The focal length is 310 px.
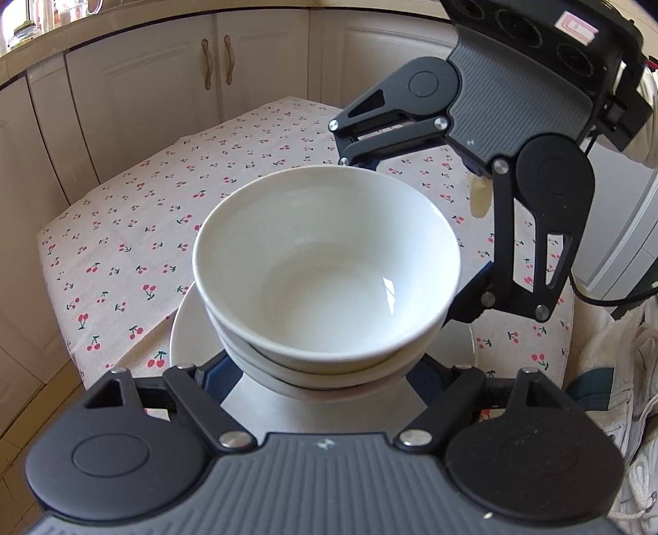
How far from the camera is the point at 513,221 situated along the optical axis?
0.387 feet

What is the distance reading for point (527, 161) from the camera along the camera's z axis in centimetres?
11.0

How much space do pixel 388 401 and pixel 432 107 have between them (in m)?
0.164

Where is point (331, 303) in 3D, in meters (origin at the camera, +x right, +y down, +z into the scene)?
(0.003, 0.013, 0.148)

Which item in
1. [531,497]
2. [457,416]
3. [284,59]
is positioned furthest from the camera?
[284,59]

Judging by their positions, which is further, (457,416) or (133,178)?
(133,178)

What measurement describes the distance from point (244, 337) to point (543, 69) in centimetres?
16.7

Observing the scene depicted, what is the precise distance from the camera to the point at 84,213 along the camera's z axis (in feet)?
0.998

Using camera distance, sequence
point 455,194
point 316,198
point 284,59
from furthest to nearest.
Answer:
1. point 284,59
2. point 455,194
3. point 316,198

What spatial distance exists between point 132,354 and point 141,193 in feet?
0.770

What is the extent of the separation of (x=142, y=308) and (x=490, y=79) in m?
0.288

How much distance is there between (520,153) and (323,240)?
4.27 inches

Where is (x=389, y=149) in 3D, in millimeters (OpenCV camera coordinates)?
(35, -70, 157)

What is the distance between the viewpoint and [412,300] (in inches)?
5.35

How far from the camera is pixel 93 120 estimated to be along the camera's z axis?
43.1cm

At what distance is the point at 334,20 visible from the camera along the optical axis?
69.5 centimetres

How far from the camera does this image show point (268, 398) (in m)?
0.171

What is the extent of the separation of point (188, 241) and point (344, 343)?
20.9cm

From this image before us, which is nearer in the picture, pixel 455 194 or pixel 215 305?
pixel 215 305

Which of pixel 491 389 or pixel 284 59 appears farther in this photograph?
pixel 284 59

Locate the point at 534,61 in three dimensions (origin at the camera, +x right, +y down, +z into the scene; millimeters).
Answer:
(95, -99, 89)

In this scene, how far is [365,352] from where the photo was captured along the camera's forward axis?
0.277 feet

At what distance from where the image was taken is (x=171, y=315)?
0.713ft
